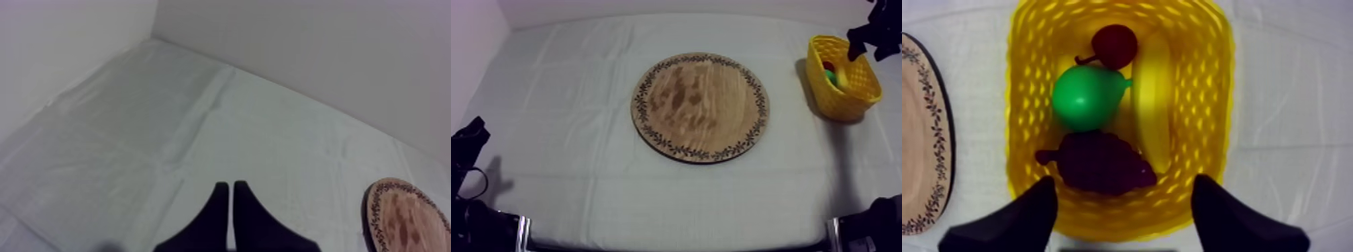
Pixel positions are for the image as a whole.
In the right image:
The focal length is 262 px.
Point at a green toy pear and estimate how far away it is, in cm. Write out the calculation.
Pixel: (1082, 101)
Endpoints: (1068, 128), (1102, 66)
Size in the image = √((1102 - 1068)² + (128 - 66)²) = 71 px
Actual size ≈ 6.6 cm
Distance from the camera = focal length × actual size / size in the image = 262 × 6.6 / 71 = 24.4 cm
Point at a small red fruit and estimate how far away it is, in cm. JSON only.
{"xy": [1115, 46], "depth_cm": 23.7}
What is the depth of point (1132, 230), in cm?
20.8
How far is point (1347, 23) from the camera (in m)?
0.318
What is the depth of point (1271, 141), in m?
0.321
